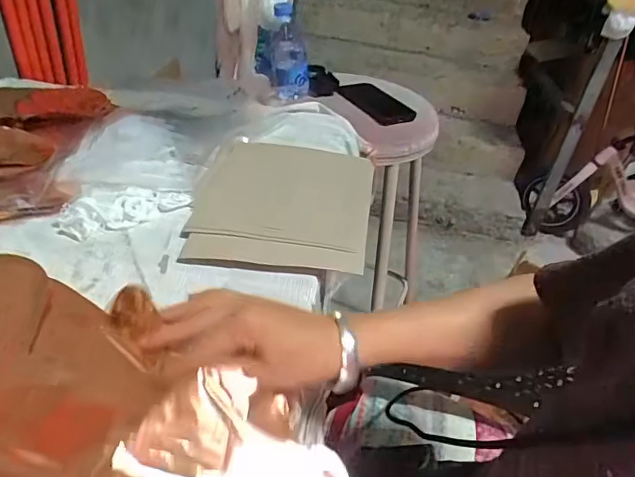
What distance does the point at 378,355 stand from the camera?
382 millimetres

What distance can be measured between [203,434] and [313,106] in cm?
59.4

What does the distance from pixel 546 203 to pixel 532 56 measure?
0.530 m

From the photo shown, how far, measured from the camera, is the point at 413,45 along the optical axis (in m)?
1.933

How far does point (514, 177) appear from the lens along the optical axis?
184.5 cm

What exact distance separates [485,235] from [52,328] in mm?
1627

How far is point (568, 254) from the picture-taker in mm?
1882

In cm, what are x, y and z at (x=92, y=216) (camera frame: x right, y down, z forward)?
(-25.1, -2.4, 54.3)

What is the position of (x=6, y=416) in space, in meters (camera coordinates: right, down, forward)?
(-0.235, 0.135, 0.368)

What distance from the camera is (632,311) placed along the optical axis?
237 millimetres

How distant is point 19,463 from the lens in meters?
0.310

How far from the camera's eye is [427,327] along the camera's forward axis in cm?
39.1

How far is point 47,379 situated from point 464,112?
6.236ft

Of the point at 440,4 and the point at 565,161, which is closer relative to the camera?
the point at 565,161

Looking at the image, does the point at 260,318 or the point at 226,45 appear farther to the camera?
the point at 226,45

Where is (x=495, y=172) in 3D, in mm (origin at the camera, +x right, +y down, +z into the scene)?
(677, -250, 1852)

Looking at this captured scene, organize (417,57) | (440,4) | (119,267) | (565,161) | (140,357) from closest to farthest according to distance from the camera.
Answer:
(140,357) → (119,267) → (565,161) → (417,57) → (440,4)

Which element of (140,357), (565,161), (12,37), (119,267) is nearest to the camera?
(140,357)

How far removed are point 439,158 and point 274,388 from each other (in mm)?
1617

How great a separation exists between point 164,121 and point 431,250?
1.266 metres

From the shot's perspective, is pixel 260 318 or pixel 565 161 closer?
pixel 260 318

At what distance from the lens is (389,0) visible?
2.306 meters

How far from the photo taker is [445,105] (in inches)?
77.56
